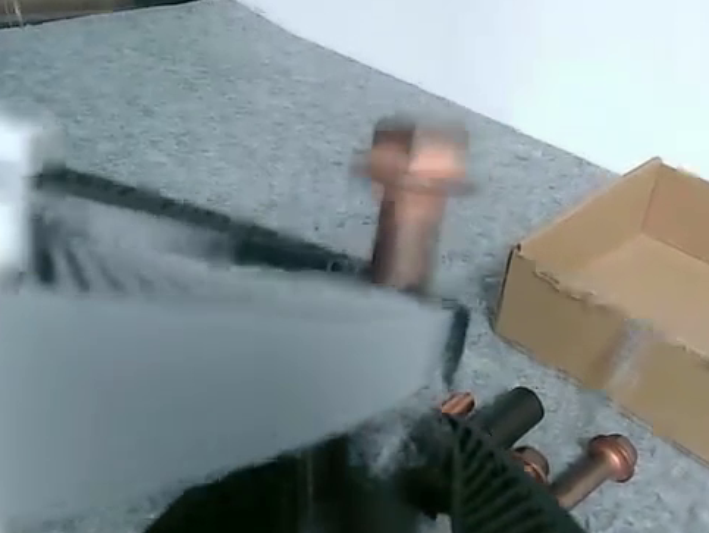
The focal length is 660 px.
[request] How far is the bolt at pixel 417,200 from where the picture was taken (inches)?
[reply] 4.4
[request] What's the range from the camera to the surface at 580,461 (inches)?
[reply] 9.9
[request] Which of the dark sleeve at pixel 366,510 and the surface at 16,329 is the camera farther from?
[reply] dark sleeve at pixel 366,510
[request] Figure out whether the surface at 646,218 or the surface at 708,325 is nearer the camera.
[reply] surface at 708,325
[request] Is it the surface at 693,433 or the surface at 217,102 that's farther from the camera?
[reply] surface at 217,102
[request] Range to the surface at 505,151 (inches)?
[reply] 19.5
[request] Estimate the true distance between the dark sleeve at pixel 366,510 and the surface at 580,461. Report lengths in inches.
[reply] 6.7
